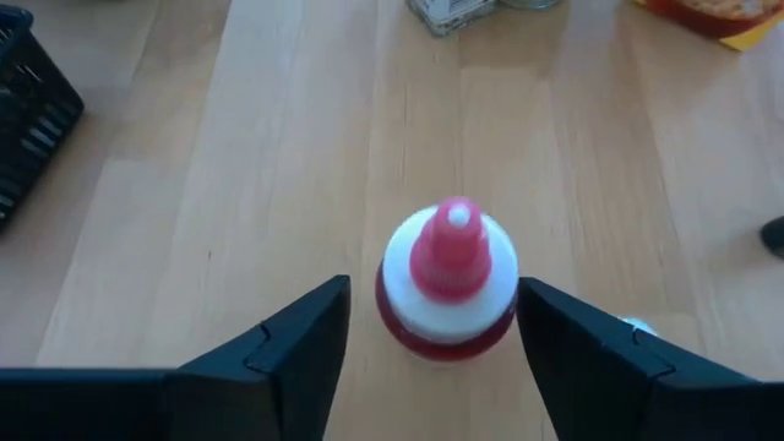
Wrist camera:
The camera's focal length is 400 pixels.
### How far is the bottle at (x=447, y=268) from the end effector fingertips?
Approximately 0.045 meters.

